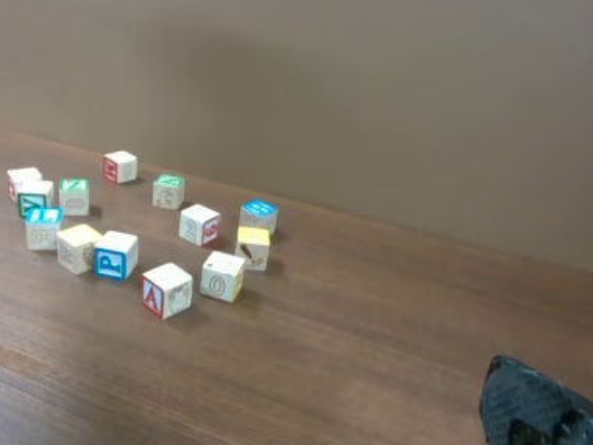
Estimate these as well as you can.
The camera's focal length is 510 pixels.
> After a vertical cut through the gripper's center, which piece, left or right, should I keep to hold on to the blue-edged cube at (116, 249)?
Left.
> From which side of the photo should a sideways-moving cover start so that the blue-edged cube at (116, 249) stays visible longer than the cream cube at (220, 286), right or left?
Right.
